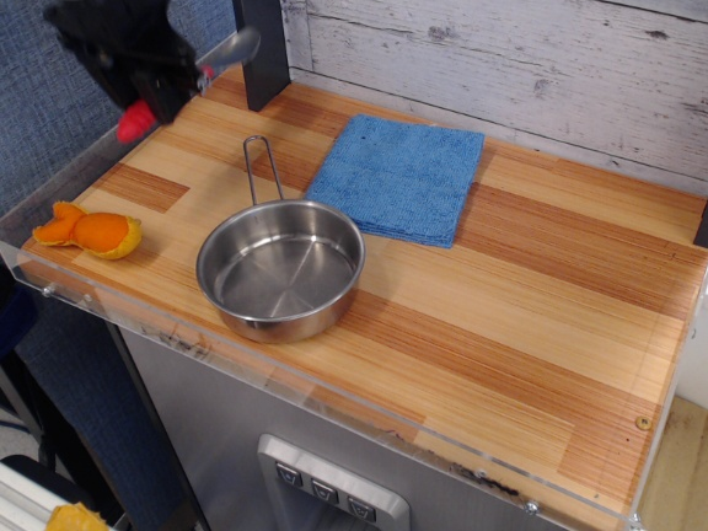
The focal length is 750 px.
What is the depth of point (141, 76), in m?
0.421
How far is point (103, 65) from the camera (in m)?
0.435
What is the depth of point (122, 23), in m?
0.398
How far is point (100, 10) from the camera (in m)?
0.381
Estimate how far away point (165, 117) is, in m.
0.452
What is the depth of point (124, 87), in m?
0.461
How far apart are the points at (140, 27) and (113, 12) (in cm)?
2.4
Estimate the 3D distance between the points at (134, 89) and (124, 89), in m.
0.009
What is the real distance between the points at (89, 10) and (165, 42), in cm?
4.2
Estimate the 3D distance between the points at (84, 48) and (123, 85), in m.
0.034
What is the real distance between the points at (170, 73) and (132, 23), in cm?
3.3
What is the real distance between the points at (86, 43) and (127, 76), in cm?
3.4
